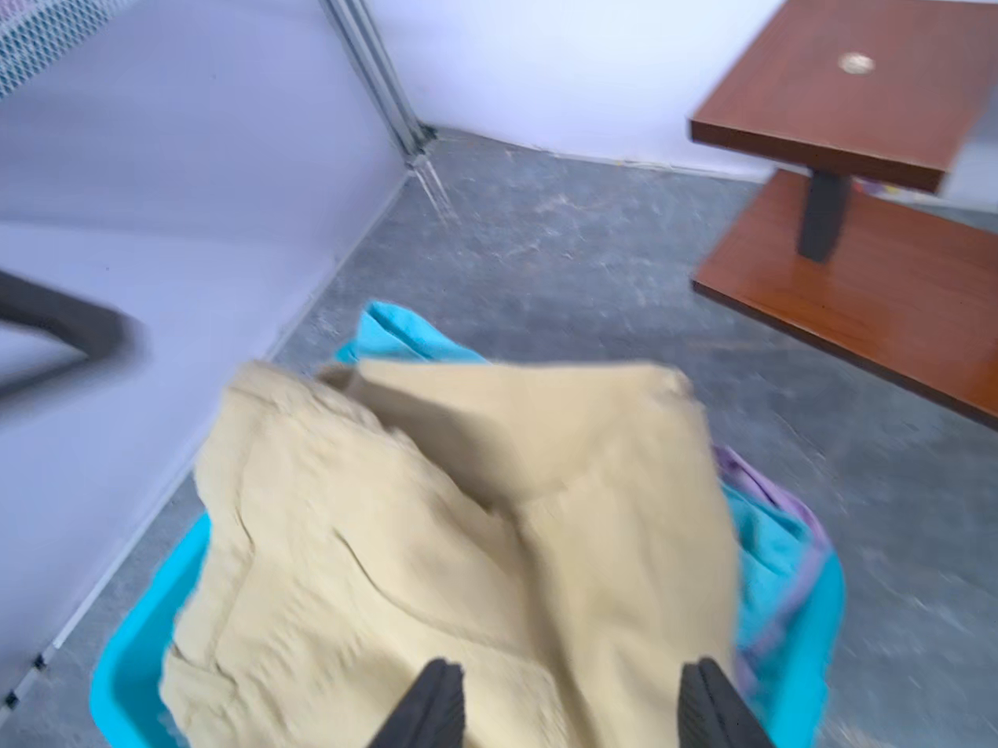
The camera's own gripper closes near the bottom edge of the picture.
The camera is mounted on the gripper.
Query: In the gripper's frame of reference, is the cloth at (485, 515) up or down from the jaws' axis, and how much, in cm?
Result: down by 6.3 cm
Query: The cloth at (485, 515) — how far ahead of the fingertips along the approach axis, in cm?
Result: approx. 13.1 cm
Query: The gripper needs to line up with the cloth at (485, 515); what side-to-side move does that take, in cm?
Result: left by 3.9 cm
